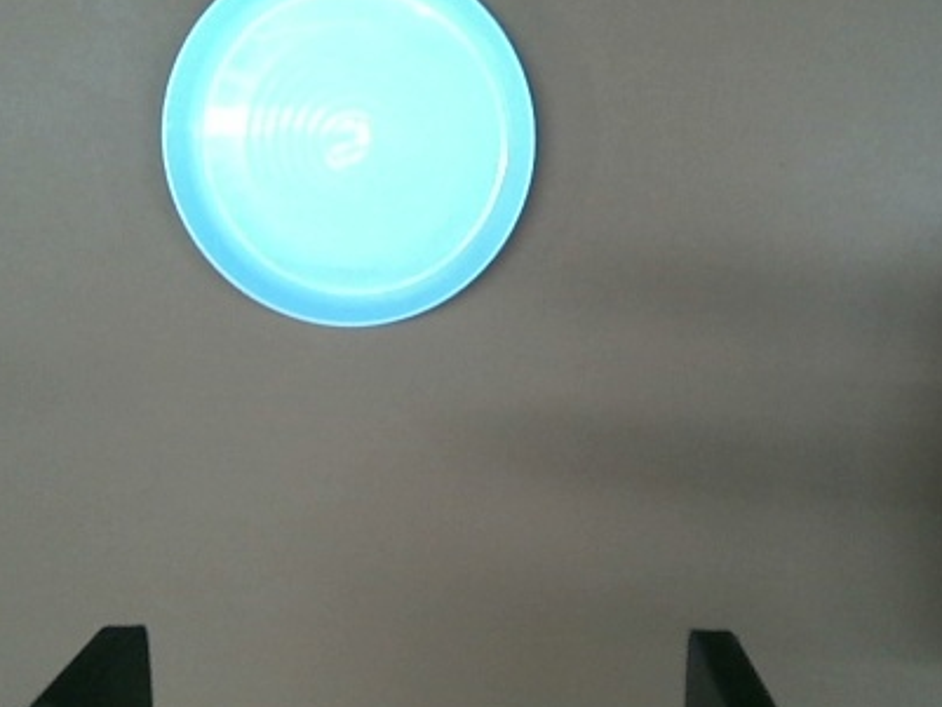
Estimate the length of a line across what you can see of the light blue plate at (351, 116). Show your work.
True size ≈ 18.3 cm
Opposite edges: (165, 136), (534, 136)
Size in pixels = 534 - 165 = 369 px
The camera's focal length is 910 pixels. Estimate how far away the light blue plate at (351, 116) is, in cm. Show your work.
Depth = focal length × true size / size in pixels = 910 × 18.3 / 369 = 45.1 cm
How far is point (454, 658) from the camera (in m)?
0.514
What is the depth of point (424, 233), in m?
0.470
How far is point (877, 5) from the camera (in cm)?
45.8
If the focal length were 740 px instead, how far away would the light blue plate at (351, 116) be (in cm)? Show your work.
Depth = focal length × true size / size in pixels = 740 × 18.3 / 369 = 36.7 cm
